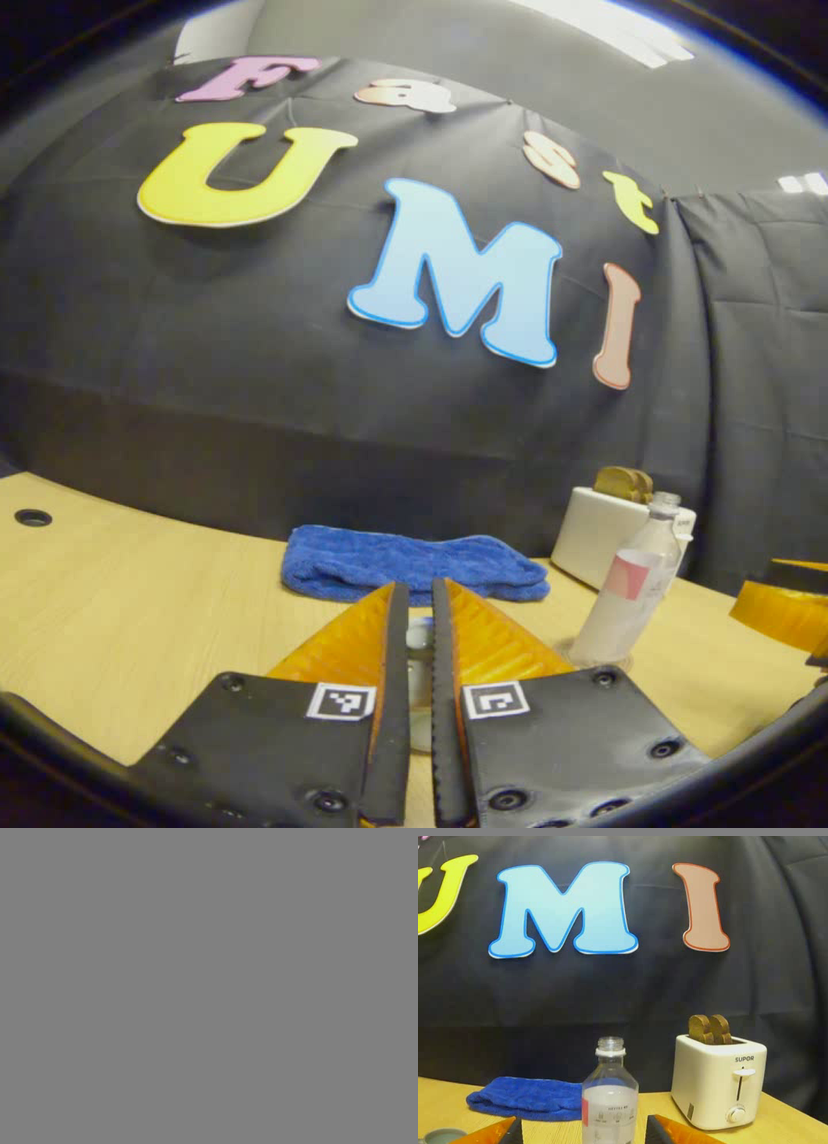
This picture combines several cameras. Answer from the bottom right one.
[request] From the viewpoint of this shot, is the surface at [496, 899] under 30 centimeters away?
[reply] No
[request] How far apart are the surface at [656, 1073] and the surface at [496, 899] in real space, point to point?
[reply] Approximately 631 millimeters.
